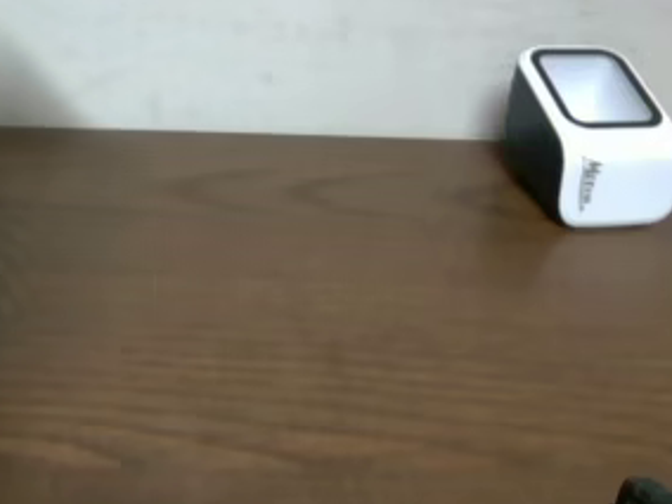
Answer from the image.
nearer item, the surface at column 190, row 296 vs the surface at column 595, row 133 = surface at column 190, row 296
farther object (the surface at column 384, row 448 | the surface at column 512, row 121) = surface at column 512, row 121
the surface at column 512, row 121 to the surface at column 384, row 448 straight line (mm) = 332
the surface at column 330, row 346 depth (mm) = 391
